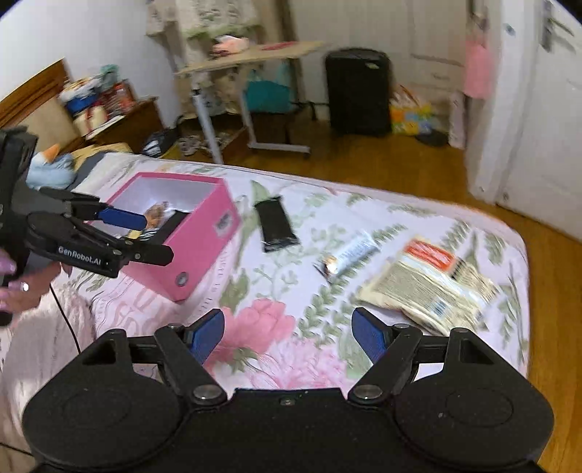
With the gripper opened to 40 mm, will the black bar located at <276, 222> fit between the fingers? no
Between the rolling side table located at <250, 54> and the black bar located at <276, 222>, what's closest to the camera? the black bar
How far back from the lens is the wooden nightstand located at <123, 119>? about 1155 mm
